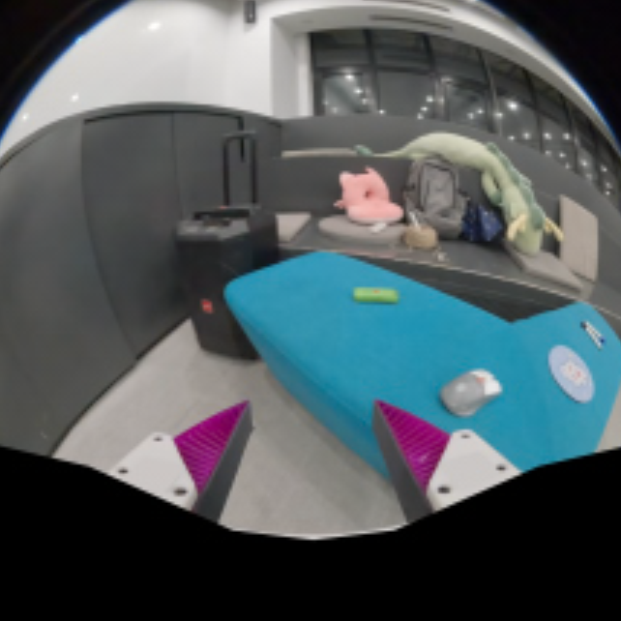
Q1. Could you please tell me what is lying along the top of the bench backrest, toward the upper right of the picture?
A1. A long green plush toy

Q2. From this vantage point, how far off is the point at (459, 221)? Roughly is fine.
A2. 3 ft

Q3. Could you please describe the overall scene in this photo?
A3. The photo shows an indoor seating area with a blue padded surface in front of a grey bench, with dark windows behind it. Several small items lie on the blue surface, while plush toys and bags rest on the bench. Two gripper fingers with magenta inner surfaces are visible at the bottom.

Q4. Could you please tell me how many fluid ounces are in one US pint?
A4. 16 fluid ounces

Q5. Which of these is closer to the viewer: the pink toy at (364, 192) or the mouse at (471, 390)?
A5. the mouse

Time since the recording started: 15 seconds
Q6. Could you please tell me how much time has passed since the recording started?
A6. 15 seconds

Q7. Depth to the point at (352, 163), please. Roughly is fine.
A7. 4 ft

